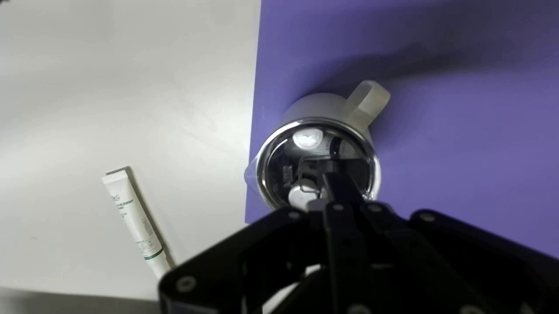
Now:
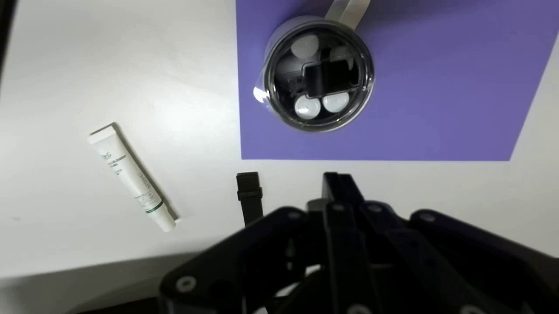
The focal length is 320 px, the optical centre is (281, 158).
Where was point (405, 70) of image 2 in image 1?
[435, 160]
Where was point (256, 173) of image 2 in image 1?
hidden
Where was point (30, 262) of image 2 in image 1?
[38, 279]
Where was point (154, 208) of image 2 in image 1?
[153, 256]
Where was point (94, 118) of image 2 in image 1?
[110, 159]
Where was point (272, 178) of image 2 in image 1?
hidden
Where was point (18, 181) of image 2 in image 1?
[37, 204]
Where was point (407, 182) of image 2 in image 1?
hidden
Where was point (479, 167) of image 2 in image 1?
hidden
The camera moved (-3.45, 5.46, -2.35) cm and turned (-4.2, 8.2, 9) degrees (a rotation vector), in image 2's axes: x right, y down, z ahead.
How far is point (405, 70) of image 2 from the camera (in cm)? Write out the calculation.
In image 1: (435, 160)
Lens distortion: small
Corrected for the turn = (435, 160) rotated by (4.2, -8.2, -9) degrees = (379, 118)
Shift in y = 118 - 70 = 48 px
Pixels from centre = 118 - 158 = -40 px
Depth = (focal length * move down - pixels from centre * move ahead) / shift = (320 * 5.46 - (-40) * (-2.35)) / 48 = (1747.2 - 94) / 48 = 1653.2 / 48 = 34.4 cm
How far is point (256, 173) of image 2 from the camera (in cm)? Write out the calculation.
In image 1: hidden, so can't triangulate
Estimated depth ~ 38.9 cm
